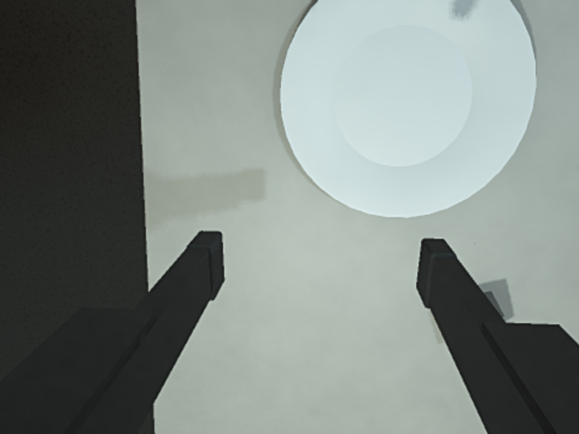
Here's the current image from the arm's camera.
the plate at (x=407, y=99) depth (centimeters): 29
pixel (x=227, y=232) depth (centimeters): 36
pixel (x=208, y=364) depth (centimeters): 42
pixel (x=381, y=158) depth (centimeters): 30
